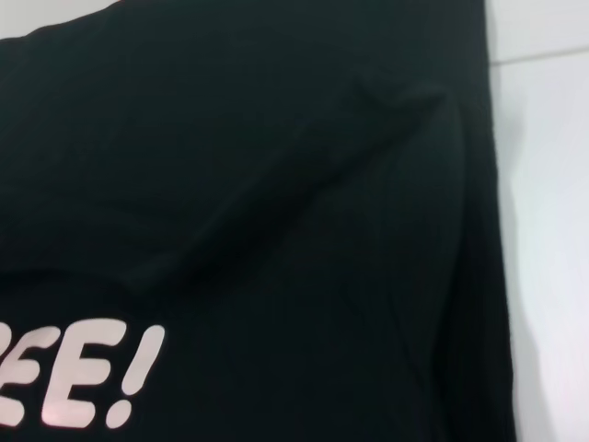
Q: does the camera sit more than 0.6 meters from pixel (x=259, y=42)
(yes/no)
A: No.
